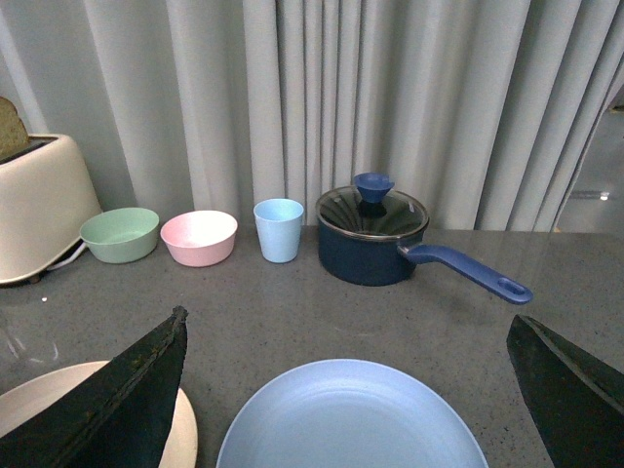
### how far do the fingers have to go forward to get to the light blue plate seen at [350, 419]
158 millimetres from the fingertips.

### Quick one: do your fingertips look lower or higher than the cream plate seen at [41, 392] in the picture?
In the picture, the fingertips appear higher than the cream plate seen at [41, 392].

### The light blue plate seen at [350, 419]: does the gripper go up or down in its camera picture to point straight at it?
Nudge it down.

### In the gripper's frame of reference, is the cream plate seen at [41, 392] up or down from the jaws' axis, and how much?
It's 243 millimetres down.

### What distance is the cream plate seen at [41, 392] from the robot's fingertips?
Around 400 millimetres, I'd say.

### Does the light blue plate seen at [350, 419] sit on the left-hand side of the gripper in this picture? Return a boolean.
False

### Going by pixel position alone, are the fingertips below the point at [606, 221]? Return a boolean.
True.

